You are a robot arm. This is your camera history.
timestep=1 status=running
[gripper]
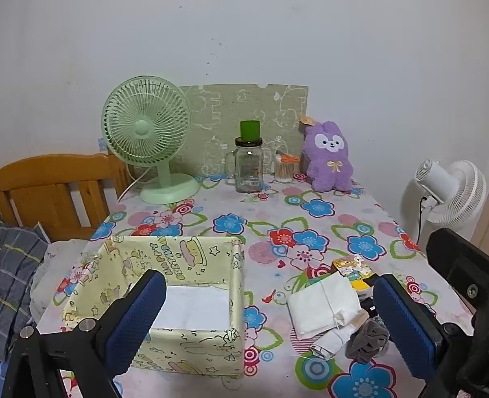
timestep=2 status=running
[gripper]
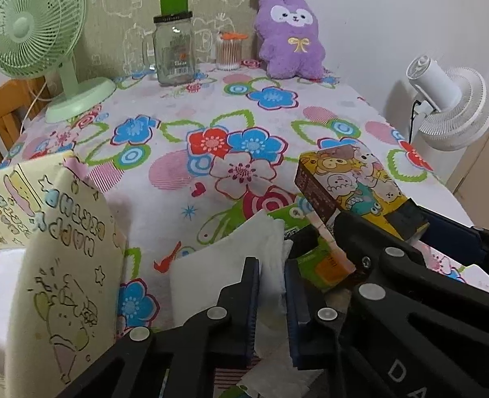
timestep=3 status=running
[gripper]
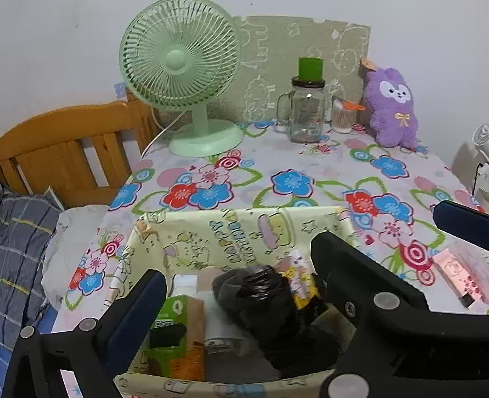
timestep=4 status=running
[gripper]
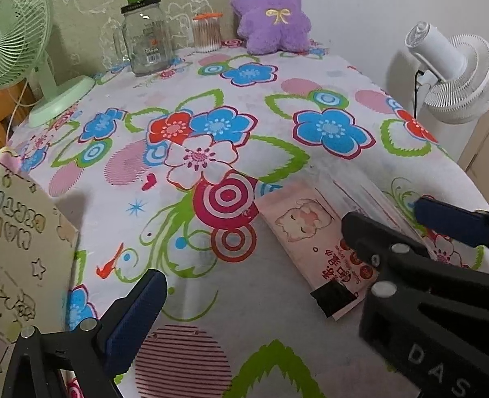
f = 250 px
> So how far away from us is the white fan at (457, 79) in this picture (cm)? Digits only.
39.2
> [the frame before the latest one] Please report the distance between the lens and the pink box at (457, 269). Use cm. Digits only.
23.0
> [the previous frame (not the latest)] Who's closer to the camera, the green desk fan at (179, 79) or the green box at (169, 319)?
green box
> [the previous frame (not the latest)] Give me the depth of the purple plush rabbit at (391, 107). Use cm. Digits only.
48.8
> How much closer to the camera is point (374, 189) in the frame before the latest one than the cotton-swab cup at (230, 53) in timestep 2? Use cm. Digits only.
6.1
